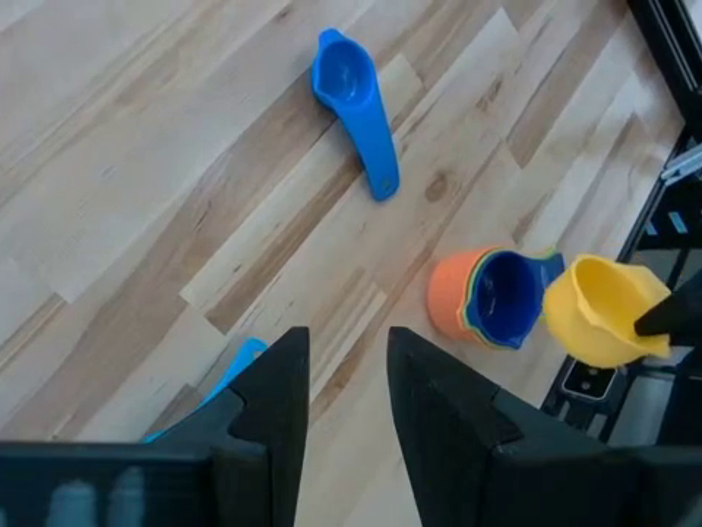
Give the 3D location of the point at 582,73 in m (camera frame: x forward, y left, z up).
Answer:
(0.565, -0.264, 0.217)

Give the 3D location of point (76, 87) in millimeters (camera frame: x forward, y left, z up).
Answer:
(276, 168, 108)

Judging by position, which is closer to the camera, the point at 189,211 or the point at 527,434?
the point at 527,434

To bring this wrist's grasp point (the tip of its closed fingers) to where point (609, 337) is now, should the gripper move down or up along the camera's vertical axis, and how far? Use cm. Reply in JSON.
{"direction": "down", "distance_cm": 2.5}

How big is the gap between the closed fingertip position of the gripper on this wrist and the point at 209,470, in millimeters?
77

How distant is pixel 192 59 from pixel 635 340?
347 millimetres

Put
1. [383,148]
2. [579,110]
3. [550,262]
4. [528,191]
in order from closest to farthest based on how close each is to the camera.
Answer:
[383,148] < [550,262] < [528,191] < [579,110]

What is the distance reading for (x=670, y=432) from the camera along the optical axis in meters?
2.370

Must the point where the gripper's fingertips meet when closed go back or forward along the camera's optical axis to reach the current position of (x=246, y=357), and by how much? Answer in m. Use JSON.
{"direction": "forward", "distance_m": 0.200}

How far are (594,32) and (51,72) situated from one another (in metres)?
0.580

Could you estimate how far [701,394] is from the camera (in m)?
2.401

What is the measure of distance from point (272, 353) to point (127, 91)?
0.274m

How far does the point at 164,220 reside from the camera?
304 mm

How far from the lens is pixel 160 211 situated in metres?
0.302

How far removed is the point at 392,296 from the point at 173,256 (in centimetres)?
18.5

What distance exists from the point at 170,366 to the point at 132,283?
0.198 ft

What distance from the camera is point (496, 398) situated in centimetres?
7.3

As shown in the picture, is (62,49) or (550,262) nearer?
(62,49)

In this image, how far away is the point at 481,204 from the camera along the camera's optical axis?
46.8cm

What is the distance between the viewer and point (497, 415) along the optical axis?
0.068 metres

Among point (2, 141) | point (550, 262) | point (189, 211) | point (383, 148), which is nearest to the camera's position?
point (2, 141)

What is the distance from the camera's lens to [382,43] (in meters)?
0.406

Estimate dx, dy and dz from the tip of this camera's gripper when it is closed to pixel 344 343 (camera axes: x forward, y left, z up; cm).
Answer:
(26.9, 0.7, -4.4)

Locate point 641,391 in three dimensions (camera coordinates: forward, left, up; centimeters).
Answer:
(229.8, -134.3, -59.6)

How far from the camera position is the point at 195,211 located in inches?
12.41

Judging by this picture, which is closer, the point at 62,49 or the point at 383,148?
the point at 62,49

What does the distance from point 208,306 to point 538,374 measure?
0.360 meters
